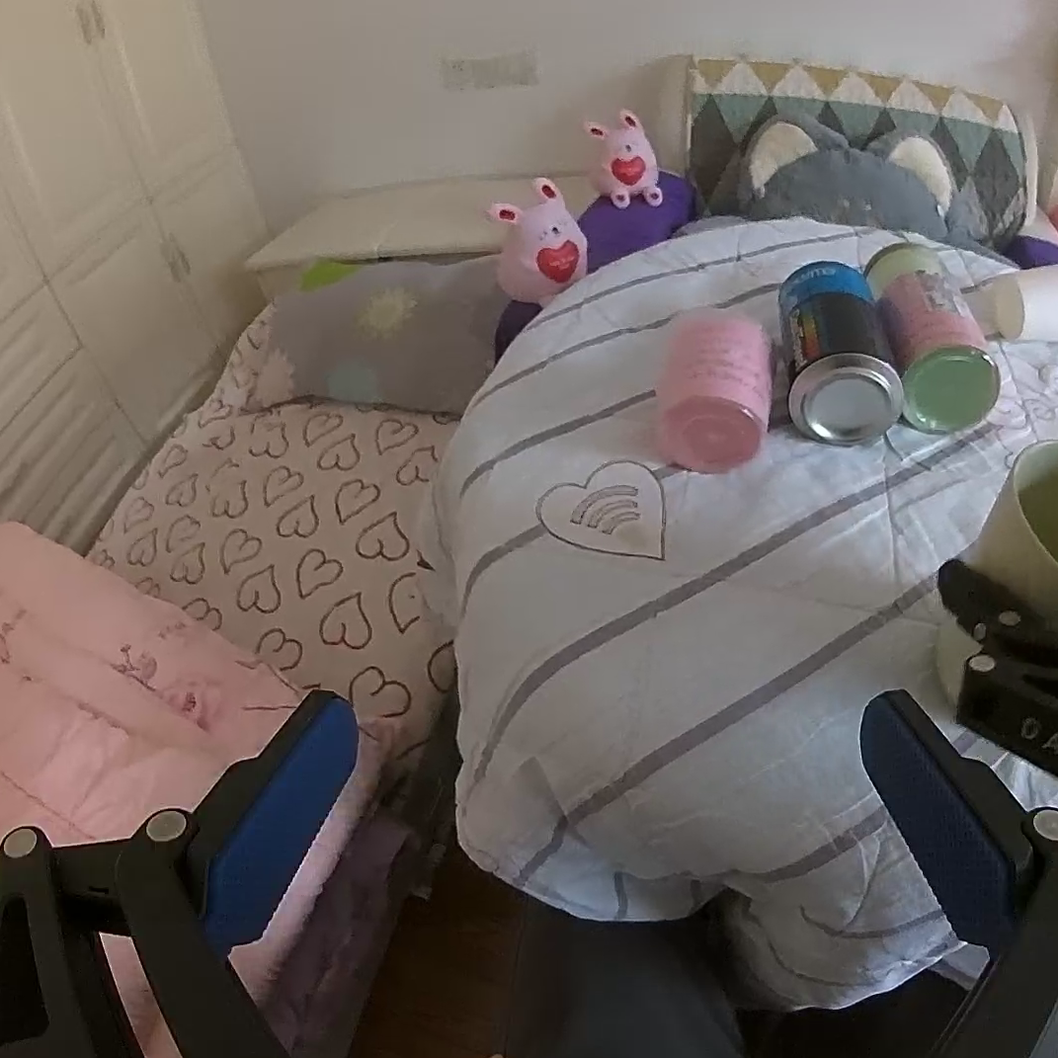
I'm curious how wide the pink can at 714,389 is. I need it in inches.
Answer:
2.2 inches
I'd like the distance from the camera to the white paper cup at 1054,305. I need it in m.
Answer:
0.340 meters
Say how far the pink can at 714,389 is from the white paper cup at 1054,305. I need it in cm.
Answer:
30.4 centimeters
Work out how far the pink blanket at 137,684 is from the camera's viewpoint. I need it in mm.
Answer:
507 millimeters
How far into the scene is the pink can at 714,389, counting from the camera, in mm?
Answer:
282 millimeters
